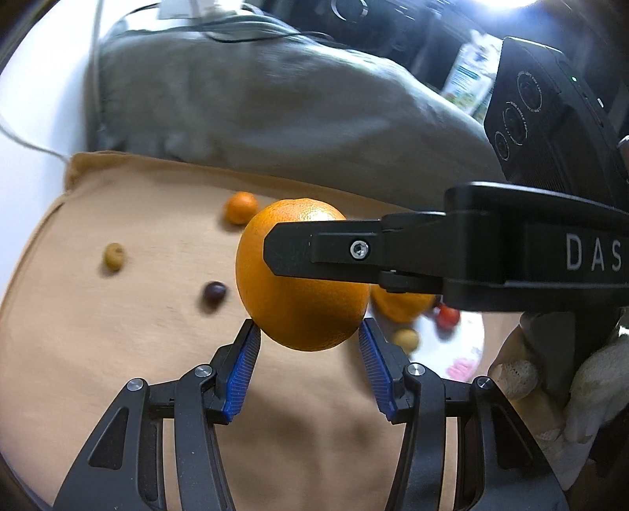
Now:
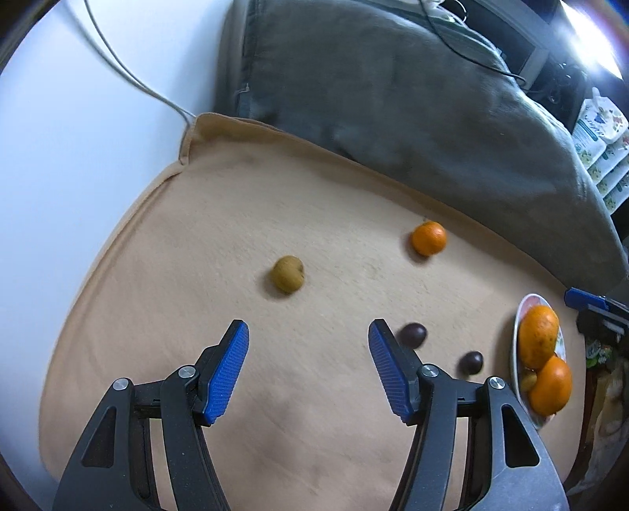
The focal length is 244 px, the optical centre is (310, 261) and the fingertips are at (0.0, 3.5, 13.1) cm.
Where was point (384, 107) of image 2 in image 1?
[189, 110]
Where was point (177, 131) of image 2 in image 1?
[59, 171]
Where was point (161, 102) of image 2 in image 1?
[45, 152]
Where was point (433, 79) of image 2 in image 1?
[218, 72]
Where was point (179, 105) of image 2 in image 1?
[58, 151]
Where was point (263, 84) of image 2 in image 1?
[113, 120]
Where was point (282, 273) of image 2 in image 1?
[107, 257]
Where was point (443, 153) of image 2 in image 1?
[244, 130]
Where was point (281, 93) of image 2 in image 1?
[126, 123]
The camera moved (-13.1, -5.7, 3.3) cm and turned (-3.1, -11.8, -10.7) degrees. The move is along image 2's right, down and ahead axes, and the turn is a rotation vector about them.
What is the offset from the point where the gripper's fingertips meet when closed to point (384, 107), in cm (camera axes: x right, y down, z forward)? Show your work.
In image 1: (189, 110)
Lens distortion: too large to triangulate
Depth by eye: about 19.5 cm
Right of the camera: about 7.2 cm
Down from the camera: about -15.1 cm
Offset = (right, down, depth) - fingertips = (7.2, -15.1, 19.5) - (0.0, 3.5, 13.1) = (7.2, -18.6, 6.4) cm
Between the fingers? no
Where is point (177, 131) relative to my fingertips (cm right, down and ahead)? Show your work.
In image 1: (59, 171)
Lens distortion: too large to triangulate
Depth by eye: about 18.9 cm
Right of the camera: about -13.2 cm
Down from the camera: about -12.8 cm
Offset = (right, down, depth) - fingertips = (-13.2, -12.8, 18.9) - (0.0, 3.5, 13.1) = (-13.2, -16.3, 5.8) cm
Between the fingers? no
